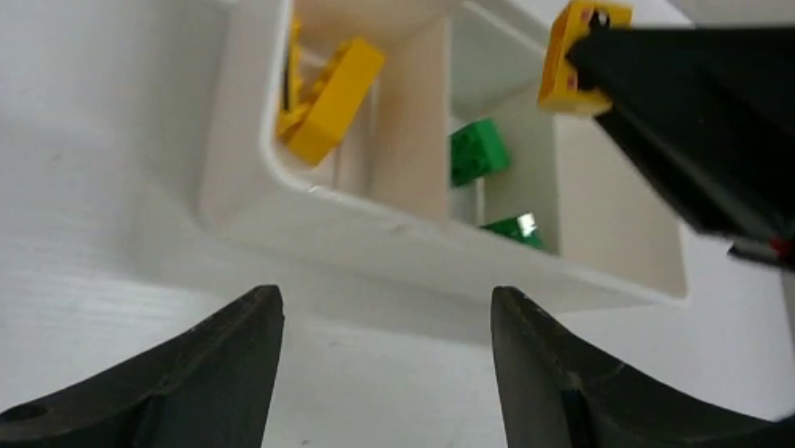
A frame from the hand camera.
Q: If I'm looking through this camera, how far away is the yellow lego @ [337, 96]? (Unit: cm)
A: 30.4
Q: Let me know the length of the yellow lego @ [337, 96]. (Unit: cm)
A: 7.0
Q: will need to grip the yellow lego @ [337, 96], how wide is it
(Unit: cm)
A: 2.5
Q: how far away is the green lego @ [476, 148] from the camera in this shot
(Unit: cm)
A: 36.7
